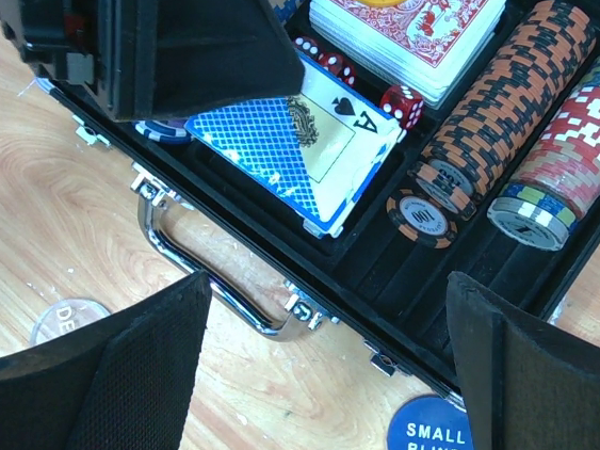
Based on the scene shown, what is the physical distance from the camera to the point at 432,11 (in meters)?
0.242

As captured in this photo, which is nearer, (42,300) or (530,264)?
(530,264)

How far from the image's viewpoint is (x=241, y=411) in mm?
258

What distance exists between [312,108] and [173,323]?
141 mm

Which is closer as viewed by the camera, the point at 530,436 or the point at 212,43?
the point at 530,436

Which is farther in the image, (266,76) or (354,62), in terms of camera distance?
(354,62)

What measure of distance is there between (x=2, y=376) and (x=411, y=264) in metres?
0.194

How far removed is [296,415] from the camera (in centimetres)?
25.3

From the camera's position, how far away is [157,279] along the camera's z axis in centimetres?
27.6

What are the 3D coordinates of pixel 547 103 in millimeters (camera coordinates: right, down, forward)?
(123, -61, 217)

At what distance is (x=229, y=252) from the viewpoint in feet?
0.892

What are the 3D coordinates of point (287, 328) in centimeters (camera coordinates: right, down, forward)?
(-0.7, 5.7, 25.5)

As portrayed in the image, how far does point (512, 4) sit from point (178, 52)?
0.188m

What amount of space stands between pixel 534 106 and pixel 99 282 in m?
0.258

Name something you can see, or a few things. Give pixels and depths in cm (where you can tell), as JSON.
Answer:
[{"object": "pale round dealer button", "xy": [70, 321]}, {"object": "blue SMALL BLIND button", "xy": [430, 440], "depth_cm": 23.6}, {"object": "silver handle", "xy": [216, 283]}]

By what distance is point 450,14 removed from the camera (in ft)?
0.787

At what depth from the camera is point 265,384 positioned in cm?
25.8

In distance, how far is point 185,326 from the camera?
12.9 centimetres
